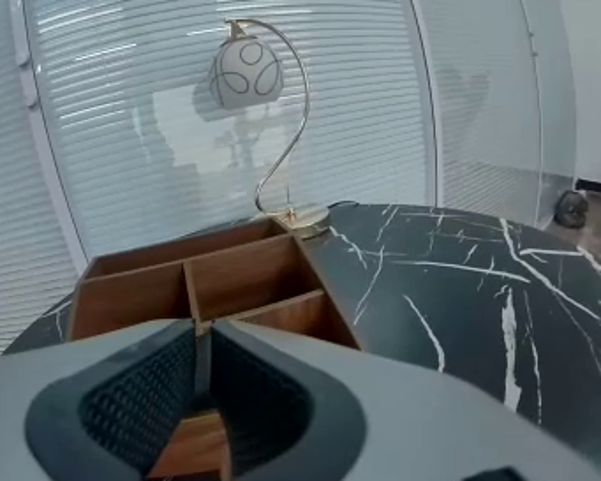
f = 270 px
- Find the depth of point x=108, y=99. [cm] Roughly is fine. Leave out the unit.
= 40
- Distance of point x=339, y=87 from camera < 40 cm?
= No.
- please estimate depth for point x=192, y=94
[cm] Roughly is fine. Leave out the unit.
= 48
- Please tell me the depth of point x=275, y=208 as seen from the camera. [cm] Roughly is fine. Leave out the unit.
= 67
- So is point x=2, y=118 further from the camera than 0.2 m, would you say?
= Yes.
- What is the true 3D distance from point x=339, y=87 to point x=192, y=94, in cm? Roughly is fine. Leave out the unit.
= 38
